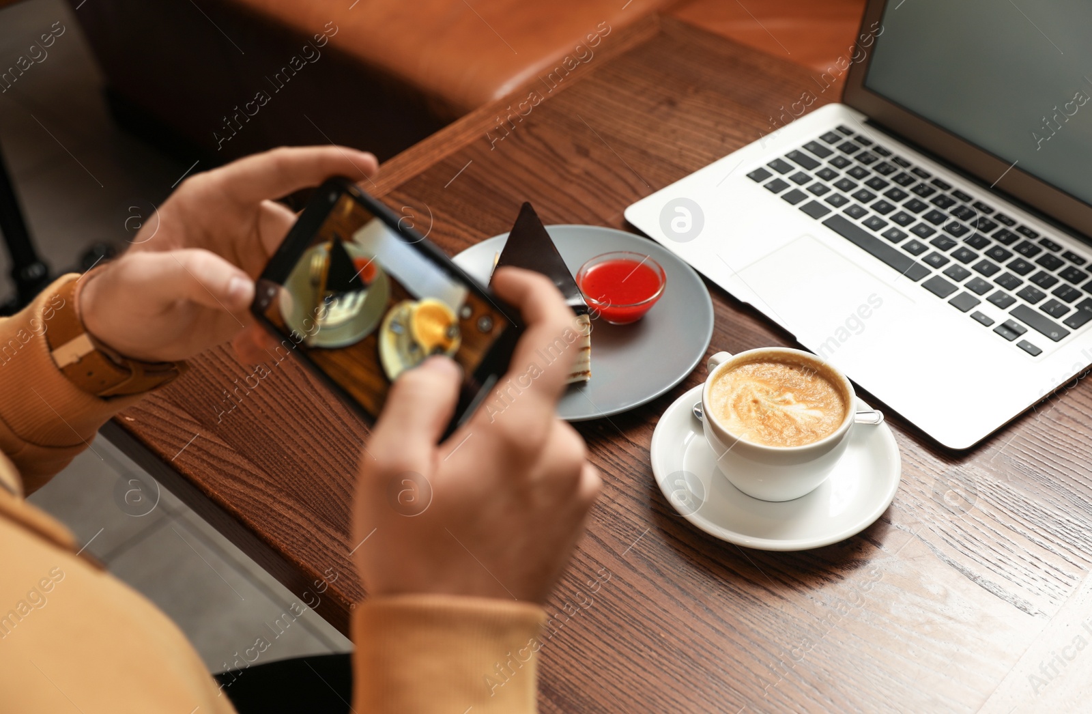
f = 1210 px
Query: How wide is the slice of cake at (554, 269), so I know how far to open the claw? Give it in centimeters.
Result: 4.9 cm.
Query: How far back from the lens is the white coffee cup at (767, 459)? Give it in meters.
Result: 0.711 m.
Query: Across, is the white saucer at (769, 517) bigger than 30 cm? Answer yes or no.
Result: No.
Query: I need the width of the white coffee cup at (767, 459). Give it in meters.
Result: 0.092 m.
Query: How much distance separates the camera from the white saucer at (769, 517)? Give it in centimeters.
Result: 74.0 cm.
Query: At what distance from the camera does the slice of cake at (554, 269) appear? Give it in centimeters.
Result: 81.3 cm.
